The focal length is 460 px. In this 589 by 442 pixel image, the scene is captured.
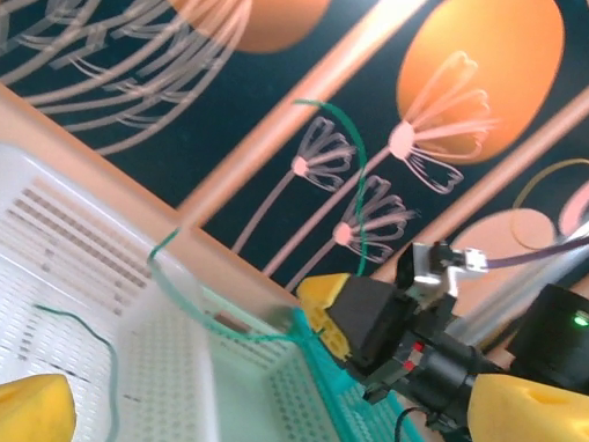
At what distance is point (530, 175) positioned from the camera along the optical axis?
80.3 centimetres

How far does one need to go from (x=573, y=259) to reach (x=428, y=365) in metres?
0.728

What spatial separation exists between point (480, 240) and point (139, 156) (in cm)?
61.1

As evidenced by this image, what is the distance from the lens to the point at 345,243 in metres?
0.758

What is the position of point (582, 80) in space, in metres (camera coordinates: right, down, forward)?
(0.441, -0.216, 0.729)

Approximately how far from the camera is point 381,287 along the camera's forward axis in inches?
13.42

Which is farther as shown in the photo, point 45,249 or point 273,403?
point 273,403

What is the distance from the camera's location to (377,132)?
2.209 feet

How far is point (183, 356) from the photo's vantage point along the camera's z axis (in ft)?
1.451

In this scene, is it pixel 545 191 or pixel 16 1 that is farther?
pixel 545 191

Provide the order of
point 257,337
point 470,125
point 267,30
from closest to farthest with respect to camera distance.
point 267,30 < point 257,337 < point 470,125

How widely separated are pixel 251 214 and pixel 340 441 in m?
0.328

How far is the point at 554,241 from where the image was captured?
90.8cm

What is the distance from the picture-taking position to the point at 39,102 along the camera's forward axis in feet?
1.685

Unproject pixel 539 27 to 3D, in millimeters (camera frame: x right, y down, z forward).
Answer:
(342, -271, 663)

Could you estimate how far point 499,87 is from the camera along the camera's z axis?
69.5 centimetres

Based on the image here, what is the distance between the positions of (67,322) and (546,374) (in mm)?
433

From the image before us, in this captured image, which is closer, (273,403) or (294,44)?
(294,44)

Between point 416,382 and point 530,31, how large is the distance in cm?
56.9

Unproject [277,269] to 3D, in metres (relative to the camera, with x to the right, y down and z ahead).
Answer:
(-0.029, 0.078, 0.741)

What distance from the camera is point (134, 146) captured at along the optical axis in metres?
0.574

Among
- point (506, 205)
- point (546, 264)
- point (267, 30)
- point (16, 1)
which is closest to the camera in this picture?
point (16, 1)

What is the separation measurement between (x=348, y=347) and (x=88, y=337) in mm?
299
